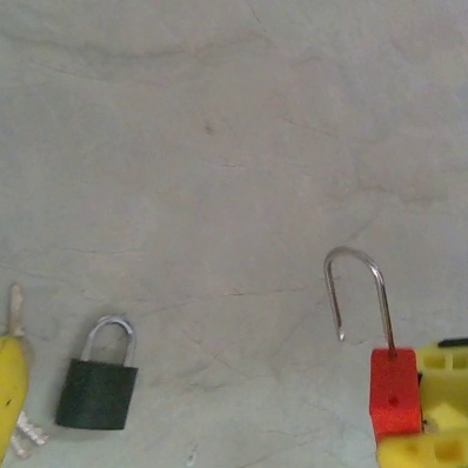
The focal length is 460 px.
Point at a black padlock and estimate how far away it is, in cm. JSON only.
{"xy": [97, 392], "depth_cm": 21.0}
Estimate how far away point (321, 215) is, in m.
0.346
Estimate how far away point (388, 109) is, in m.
0.430
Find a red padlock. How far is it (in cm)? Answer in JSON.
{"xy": [394, 376], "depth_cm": 20.8}
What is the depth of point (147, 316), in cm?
24.3
